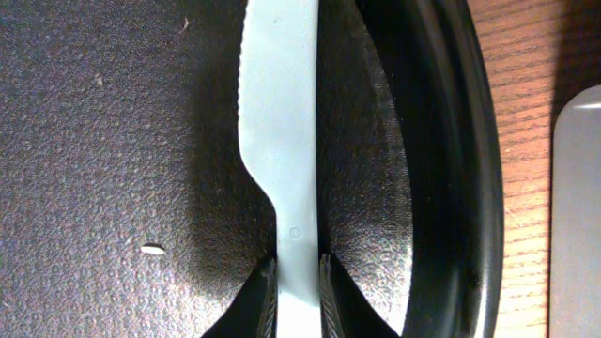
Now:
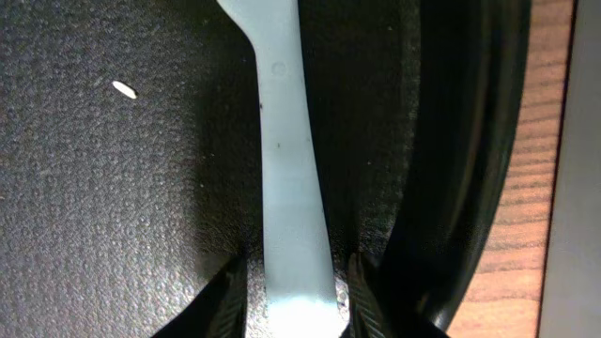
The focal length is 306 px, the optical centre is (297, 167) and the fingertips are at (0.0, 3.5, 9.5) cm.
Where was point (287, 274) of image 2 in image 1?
out of view
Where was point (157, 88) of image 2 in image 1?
[179, 243]
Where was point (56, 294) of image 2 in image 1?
out of view
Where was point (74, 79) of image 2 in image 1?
[109, 239]
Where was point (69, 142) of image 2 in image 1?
[105, 290]
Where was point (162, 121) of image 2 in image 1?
[186, 270]
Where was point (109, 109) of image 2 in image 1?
[138, 262]
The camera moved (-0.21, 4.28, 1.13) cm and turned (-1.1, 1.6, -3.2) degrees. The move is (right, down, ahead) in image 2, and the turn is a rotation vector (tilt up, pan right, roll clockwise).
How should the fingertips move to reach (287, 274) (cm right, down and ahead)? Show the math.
Same point in image 1: out of view, so can't triangulate
Estimated depth ~ 9.6 cm
Right of the camera = (x - centre x) * depth / focal length = (287 - 297) * 9.6 / 306 = -0.3 cm
Down from the camera = (y - centre y) * depth / focal length = (274 - 167) * 9.6 / 306 = 3.4 cm
From the fingertips = (right, down, depth) - fingertips = (-0.3, 3.4, 9.6) - (0.0, 3.5, 9.5) = (-0.3, -0.1, 0.1) cm
Between the fingers? yes
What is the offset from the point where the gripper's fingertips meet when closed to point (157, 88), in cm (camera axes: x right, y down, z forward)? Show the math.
Same point in image 1: (179, 243)
Lens distortion: small
Corrected for the turn = (179, 243) rotated by (1.1, -1.6, 3.2) degrees = (166, 231)
Shift in y = 231 - 88 = 143 px
Pixels from centre = 231 - 167 = 64 px
Depth = (focal length * move down - pixels from centre * move ahead) / shift = (306 * 4.28 - 64 * 1.13) / 143 = (1309.68 - 72.32) / 143 = 1237.36 / 143 = 8.7 cm
Right of the camera = (x - centre x) * depth / focal length = (157 - 297) * 8.7 / 306 = -4.0 cm
Down from the camera = (y - centre y) * depth / focal length = (88 - 167) * 8.7 / 306 = -2.2 cm
From the fingertips = (right, down, depth) - fingertips = (-4.0, -2.2, 8.7) - (0.0, 3.5, 9.5) = (-4.0, -5.7, -0.8) cm
Between the fingers? no
